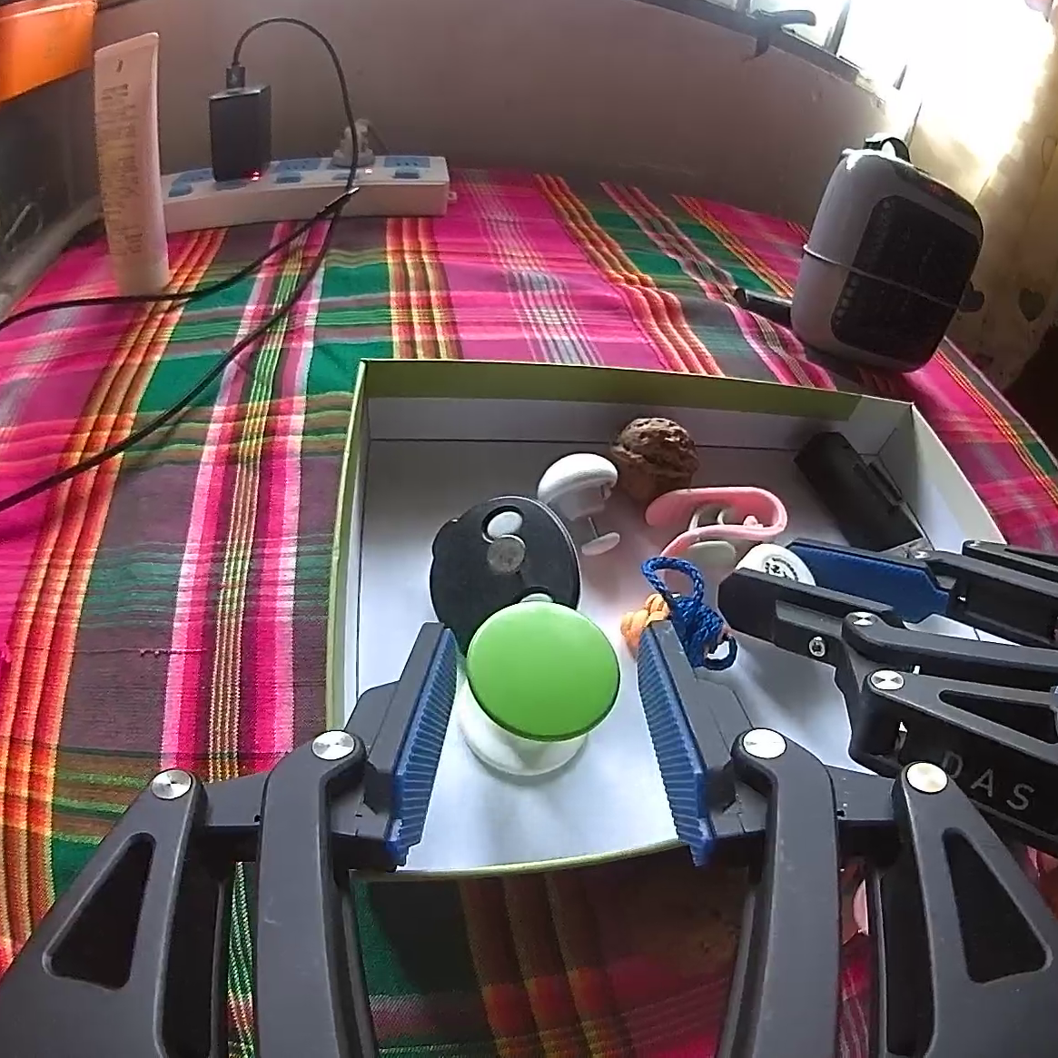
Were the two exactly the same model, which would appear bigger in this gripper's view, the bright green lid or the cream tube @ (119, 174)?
the bright green lid
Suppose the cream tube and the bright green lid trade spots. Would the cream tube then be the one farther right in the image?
yes
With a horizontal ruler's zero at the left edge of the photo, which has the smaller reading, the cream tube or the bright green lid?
the cream tube
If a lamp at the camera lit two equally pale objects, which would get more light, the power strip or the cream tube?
the cream tube
